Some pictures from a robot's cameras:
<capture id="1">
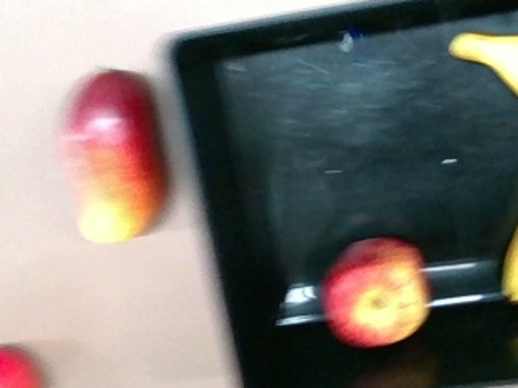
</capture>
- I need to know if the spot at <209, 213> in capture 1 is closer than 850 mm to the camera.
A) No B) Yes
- B
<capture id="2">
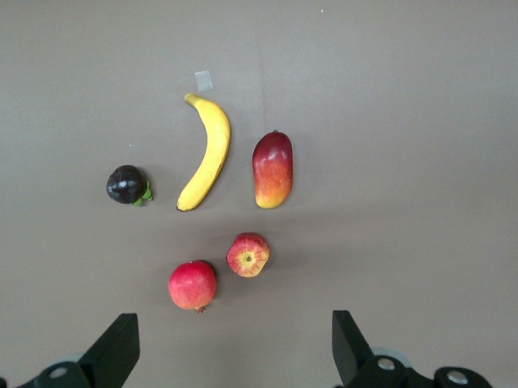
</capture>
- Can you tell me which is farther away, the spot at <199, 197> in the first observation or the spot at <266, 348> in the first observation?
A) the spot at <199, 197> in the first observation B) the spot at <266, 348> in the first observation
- B
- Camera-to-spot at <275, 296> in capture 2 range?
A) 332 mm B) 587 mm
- B
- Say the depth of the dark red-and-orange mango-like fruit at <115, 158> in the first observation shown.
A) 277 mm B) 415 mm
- B
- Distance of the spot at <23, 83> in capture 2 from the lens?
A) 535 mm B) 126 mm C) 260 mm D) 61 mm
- A
